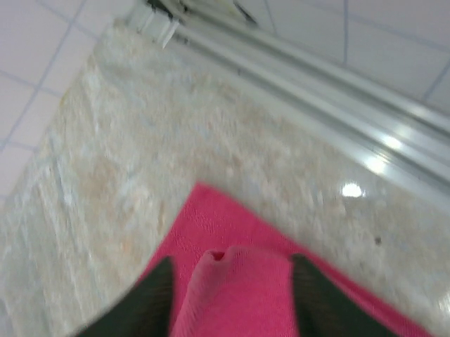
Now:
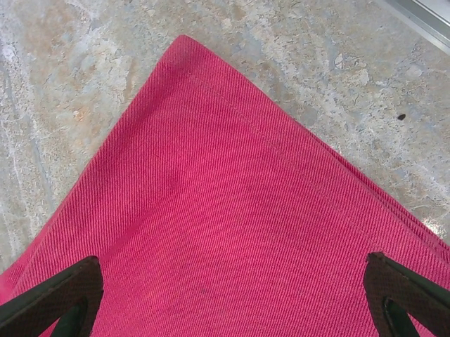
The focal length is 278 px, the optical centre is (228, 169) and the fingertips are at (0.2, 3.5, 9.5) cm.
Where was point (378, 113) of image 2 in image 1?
[359, 239]
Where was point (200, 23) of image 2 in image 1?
[210, 171]
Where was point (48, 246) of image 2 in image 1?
out of view
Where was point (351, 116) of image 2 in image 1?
[338, 242]
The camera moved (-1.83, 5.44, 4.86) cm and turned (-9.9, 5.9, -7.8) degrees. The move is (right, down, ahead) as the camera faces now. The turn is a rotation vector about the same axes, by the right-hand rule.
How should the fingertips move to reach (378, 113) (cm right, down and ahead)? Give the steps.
Same point in image 1: (359, 239)
Lens distortion: small
Without the rotation = (359, 239) rotated by (9.9, -5.9, 7.8) degrees = (315, 202)
Disparity in y = 202 − 113 = 89 px
Pixels from centre = 202 − 169 = 33 px
Depth = (focal length × move down − pixels from centre × move ahead) / disparity = (278 × 5.44 − 33 × 4.86) / 89 = (1512.32 − 160.38) / 89 = 1351.94 / 89 = 15.2 cm
Right of the camera = (x − centre x) × depth / focal length = (378 − 228) × 15.2 / 278 = 8.2 cm
Down from the camera = (y − centre y) × depth / focal length = (113 − 169) × 15.2 / 278 = -3.1 cm
From the fingertips = (right, down, depth) − fingertips = (8.2, -3.1, 15.2) − (0.2, 3.5, 9.5) = (8.0, -6.6, 5.7) cm
Between the fingers? no
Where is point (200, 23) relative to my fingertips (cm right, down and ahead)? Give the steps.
Same point in image 1: (210, 171)
Lens distortion: small
Without the rotation = (210, 171) rotated by (9.9, -5.9, 7.8) degrees = (184, 118)
Disparity in y = 118 − 23 = 95 px
Pixels from centre = 118 − 169 = -51 px
Depth = (focal length × move down − pixels from centre × move ahead) / disparity = (278 × 5.44 − (-51) × 4.86) / 95 = (1512.32 − (-247.86)) / 95 = 1760.18 / 95 = 18.5 cm
Right of the camera = (x − centre x) × depth / focal length = (200 − 228) × 18.5 / 278 = -1.9 cm
Down from the camera = (y − centre y) × depth / focal length = (23 − 169) × 18.5 / 278 = -9.7 cm
From the fingertips = (right, down, depth) − fingertips = (-1.9, -9.7, 18.5) − (0.2, 3.5, 9.5) = (-2.1, -13.2, 9.0) cm
Between the fingers? no
